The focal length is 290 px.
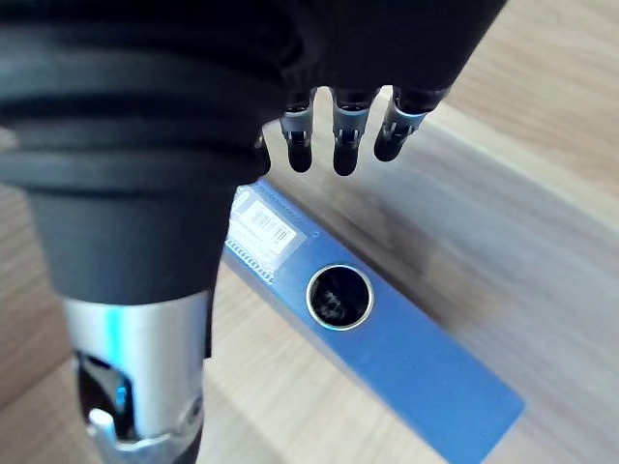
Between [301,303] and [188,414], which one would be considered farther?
[301,303]

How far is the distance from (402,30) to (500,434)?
0.17m

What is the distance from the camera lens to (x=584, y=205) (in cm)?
17.7

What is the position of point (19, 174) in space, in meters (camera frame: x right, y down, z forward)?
(-0.046, -0.011, 0.047)

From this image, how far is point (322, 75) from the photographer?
69 mm

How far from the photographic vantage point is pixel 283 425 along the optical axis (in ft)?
1.02

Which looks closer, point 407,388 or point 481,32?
point 481,32

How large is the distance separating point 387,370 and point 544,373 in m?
0.13

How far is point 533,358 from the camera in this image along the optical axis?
0.20m

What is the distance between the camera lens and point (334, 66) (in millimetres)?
67

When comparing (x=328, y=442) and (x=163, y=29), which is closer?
(x=163, y=29)

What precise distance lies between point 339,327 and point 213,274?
0.348 ft

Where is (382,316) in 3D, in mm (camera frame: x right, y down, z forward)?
(45, 39, 159)

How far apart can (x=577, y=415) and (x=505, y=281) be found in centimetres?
10.8

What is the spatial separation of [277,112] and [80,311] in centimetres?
5.6

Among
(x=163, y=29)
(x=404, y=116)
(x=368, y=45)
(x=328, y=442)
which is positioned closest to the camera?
(x=163, y=29)

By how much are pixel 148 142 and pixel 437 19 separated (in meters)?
0.07

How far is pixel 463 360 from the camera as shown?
6.48 inches

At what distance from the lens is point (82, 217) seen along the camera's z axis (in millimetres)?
52

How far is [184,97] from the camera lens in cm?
4.2

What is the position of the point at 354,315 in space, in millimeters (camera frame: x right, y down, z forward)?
(29, 39, 158)

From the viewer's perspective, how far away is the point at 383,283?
160 millimetres

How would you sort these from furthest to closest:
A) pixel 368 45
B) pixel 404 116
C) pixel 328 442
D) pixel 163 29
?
pixel 328 442 > pixel 404 116 > pixel 368 45 > pixel 163 29
